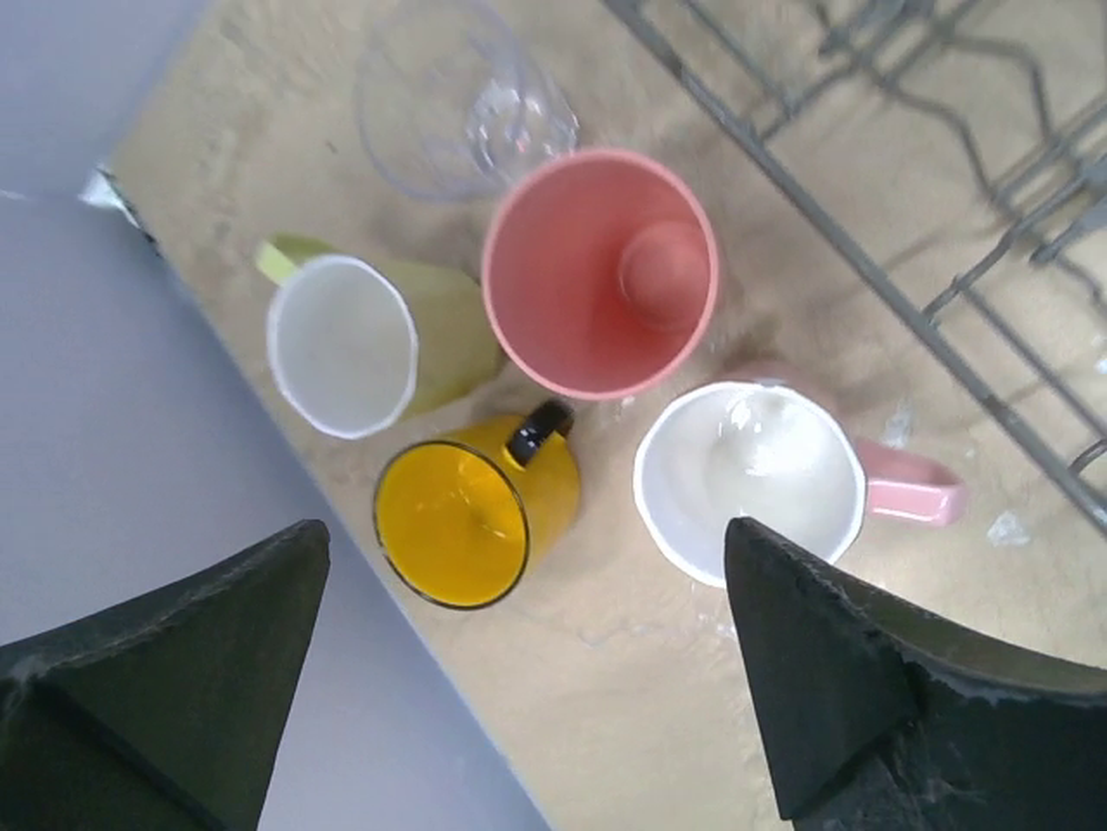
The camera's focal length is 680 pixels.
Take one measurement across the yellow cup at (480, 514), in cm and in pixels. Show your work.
Actual size ≈ 11.1 cm
Endpoints: (382, 546), (578, 483)
Size in the image = √((578 − 382)² + (546 − 483)²) = 206 px
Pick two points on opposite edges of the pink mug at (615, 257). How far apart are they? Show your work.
Actual size ≈ 8.7 cm
Endpoints: (513, 360), (686, 187)
Size in the image = √((686 − 513)² + (360 − 187)²) = 245 px
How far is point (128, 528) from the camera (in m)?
0.392
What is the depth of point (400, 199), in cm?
40.4
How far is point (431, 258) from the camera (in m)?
0.405
